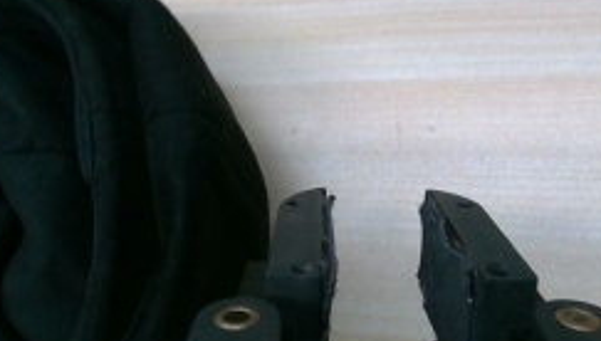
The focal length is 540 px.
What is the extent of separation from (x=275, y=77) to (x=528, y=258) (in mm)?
104

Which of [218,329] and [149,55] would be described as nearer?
[218,329]

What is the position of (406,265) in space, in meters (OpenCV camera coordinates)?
(0.030, 0.027, 0.149)

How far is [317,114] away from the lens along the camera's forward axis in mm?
180

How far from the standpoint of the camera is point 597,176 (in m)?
0.14

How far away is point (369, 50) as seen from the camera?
0.18 metres

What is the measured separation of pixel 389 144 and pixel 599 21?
7.4 cm

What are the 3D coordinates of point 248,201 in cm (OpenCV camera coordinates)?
(-1.2, 0.7, 12.3)

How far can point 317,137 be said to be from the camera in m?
0.18

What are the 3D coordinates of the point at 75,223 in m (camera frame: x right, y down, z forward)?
(-0.053, 0.013, 0.130)

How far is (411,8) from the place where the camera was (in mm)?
186

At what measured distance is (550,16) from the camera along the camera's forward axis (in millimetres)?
167

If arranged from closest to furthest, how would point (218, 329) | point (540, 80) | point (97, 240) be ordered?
1. point (218, 329)
2. point (97, 240)
3. point (540, 80)

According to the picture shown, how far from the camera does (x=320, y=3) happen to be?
0.660 ft

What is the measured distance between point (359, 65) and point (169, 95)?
0.08 m

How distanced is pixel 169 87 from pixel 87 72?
21mm

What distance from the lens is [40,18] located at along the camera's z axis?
0.499ft

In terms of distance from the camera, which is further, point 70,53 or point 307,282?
point 70,53

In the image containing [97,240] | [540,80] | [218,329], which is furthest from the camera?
[540,80]

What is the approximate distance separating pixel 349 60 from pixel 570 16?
0.232 feet

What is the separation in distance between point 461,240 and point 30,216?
10.2cm

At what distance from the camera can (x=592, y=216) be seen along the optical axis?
0.14 m
